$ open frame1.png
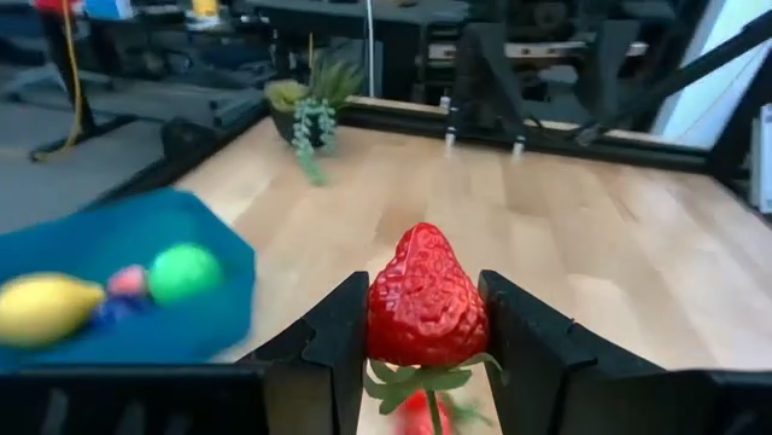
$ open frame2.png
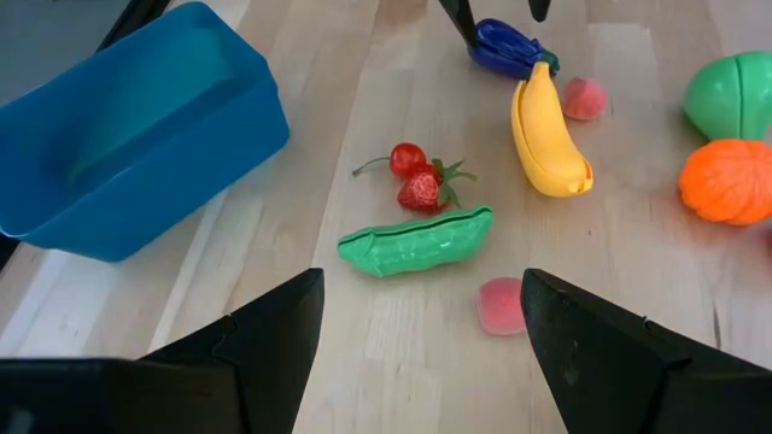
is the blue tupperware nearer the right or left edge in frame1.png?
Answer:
left
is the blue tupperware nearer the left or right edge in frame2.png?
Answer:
left
